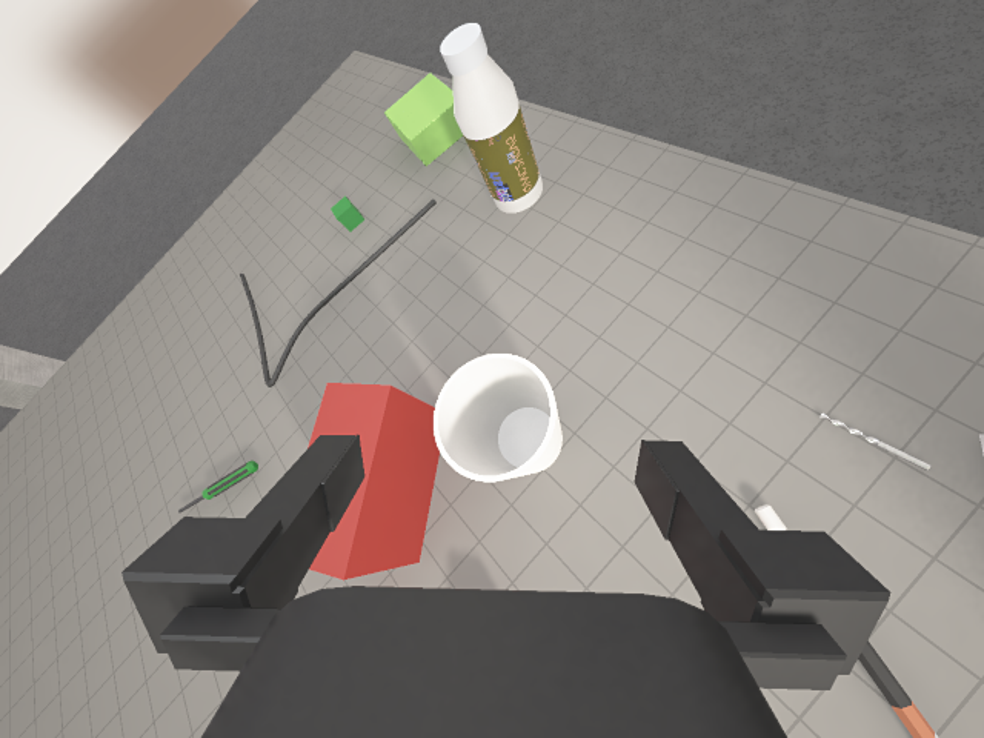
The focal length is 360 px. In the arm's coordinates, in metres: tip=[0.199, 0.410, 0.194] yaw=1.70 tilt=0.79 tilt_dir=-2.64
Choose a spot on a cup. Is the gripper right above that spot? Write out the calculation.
Cup: pixel (497, 418)
Where the gripper would land if lowered straight down: (572, 486)
Gap right in the picture ≈ -0.051 m
Gap up in the picture ≈ 0.047 m
Picture right, in the arm's axes = (cos(yaw), sin(yaw)) = (cos(1.70), sin(1.70)) = (-0.129, 0.992)
Picture up, in the arm's axes = (-sin(yaw), cos(yaw)) = (-0.992, -0.129)
Move = gap right · picture right + gap up · picture up = -0.051 · (-0.129, 0.992) + 0.047 · (-0.992, -0.129) = (-0.040, -0.057) m
Goal = tip + move = (0.199, 0.410) + (-0.040, -0.057) = (0.159, 0.353) m
Distance to move = √((-0.040)² + (-0.057)²) = 0.070 m
Lined up (within 0.02 m)? 0.070 ≥ 0.02, so no
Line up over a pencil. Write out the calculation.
Pencil: pixel (872, 661)
Where the gripper would land if lowered straight down: (572, 486)
Gap right in the picture ≈ 0.135 m
Gap up in the picture ≈ -0.079 m
Picture right, in the arm's axes = (cos(yaw), sin(yaw)) = (cos(1.70), sin(1.70)) = (-0.129, 0.992)
Picture up, in the arm's axes = (-sin(yaw), cos(yaw)) = (-0.992, -0.129)
Move = gap right · picture right + gap up · picture up = 0.135 · (-0.129, 0.992) + (-0.079) · (-0.992, -0.129) = (0.061, 0.144) m
Goal = tip + move = (0.199, 0.410) + (0.061, 0.144) = (0.260, 0.554) m
Distance to move = √(0.061² + 0.144²) = 0.156 m
Already lined up (within 0.02 m)? 0.156 ≥ 0.02, so no
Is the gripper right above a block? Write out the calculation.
Block: pixel (389, 482)
Where the gripper would land if lowered straight down: (572, 486)
Gap right in the picture ≈ -0.109 m
Gap up in the picture ≈ -0.001 m
Picture right, in the arm's axes = (cos(yaw), sin(yaw)) = (cos(1.70), sin(1.70)) = (-0.129, 0.992)
Picture up, in the arm's axes = (-sin(yaw), cos(yaw)) = (-0.992, -0.129)
Move = gap right · picture right + gap up · picture up = -0.109 · (-0.129, 0.992) + (-0.001) · (-0.992, -0.129) = (0.015, -0.108) m
Goal = tip + move = (0.199, 0.410) + (0.015, -0.108) = (0.214, 0.302) m
Distance to move = √(0.015² + (-0.108)²) = 0.109 m
Lined up (within 0.02 m)? 0.109 ≥ 0.02, so no
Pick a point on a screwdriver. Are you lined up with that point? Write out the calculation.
Screwdriver: pixel (225, 483)
Where the gripper would land if lowered straight down: (572, 486)
Gap right in the picture ≈ -0.332 m
Gap up in the picture ≈ 0.002 m
Picture right, in the arm's axes = (cos(yaw), sin(yaw)) = (cos(1.70), sin(1.70)) = (-0.129, 0.992)
Picture up, in the arm's axes = (-sin(yaw), cos(yaw)) = (-0.992, -0.129)
Move = gap right · picture right + gap up · picture up = -0.332 · (-0.129, 0.992) + 0.002 · (-0.992, -0.129) = (0.041, -0.330) m
Goal = tip + move = (0.199, 0.410) + (0.041, -0.330) = (0.240, 0.080) m
Distance to move = √(0.041² + (-0.330)²) = 0.333 m
Lined up (within 0.02 m)? 0.333 ≥ 0.02, so no
